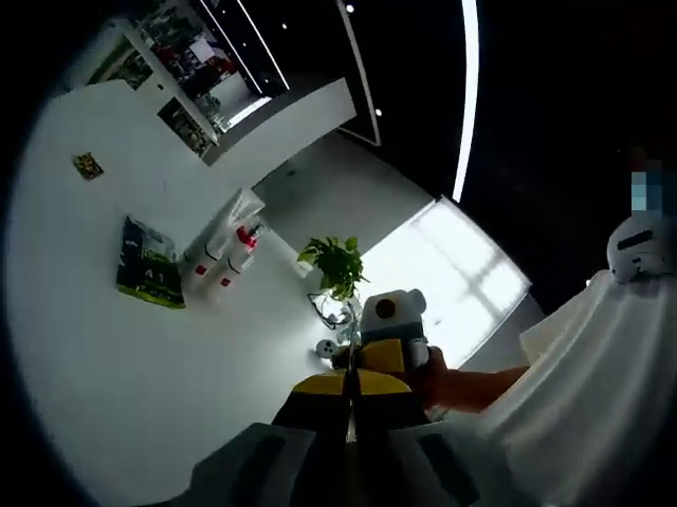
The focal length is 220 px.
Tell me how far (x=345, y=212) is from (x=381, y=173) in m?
0.835

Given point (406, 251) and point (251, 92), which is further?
point (251, 92)

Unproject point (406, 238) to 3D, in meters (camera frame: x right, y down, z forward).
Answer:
(0.709, -0.357, 2.660)

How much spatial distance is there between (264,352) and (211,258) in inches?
8.32

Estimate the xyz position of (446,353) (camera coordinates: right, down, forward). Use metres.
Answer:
(1.061, 0.930, 2.127)

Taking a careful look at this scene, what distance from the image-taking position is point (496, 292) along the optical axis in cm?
224.1

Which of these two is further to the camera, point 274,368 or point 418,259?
point 418,259

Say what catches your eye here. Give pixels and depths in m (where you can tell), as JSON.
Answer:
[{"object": "small gold packet", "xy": [88, 166]}, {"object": "potted green plant", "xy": [336, 264], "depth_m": 1.148}, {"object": "green sachet", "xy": [148, 264]}, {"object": "white table", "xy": [127, 380]}]

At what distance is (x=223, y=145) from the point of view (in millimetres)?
2089

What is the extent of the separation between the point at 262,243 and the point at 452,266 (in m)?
2.184

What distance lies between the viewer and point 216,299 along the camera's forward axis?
1.173 ft

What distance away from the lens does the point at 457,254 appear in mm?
2472

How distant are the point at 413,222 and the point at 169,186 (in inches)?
104.72

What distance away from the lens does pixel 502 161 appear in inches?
67.45

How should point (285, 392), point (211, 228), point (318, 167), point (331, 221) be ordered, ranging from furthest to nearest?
point (318, 167), point (331, 221), point (285, 392), point (211, 228)

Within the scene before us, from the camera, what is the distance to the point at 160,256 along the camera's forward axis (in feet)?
0.846

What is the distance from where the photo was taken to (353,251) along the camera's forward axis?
125.6cm

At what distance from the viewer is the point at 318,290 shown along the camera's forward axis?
1.111 m
